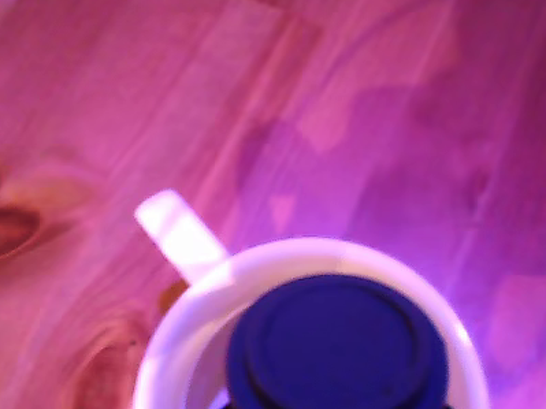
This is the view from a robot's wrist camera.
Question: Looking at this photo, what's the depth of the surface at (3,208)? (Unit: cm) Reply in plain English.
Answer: The depth of the surface at (3,208) is 26.6 cm.

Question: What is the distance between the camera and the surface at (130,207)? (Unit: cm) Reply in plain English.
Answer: The range from the camera to the surface at (130,207) is 26.3 cm.

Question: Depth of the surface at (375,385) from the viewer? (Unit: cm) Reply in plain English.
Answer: The camera sees the surface at (375,385) at a depth of 8.5 cm.

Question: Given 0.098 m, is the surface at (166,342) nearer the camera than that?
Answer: no

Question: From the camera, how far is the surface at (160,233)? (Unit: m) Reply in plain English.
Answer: In this image, the depth of the surface at (160,233) is roughly 0.179 m.

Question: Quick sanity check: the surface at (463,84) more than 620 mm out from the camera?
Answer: no

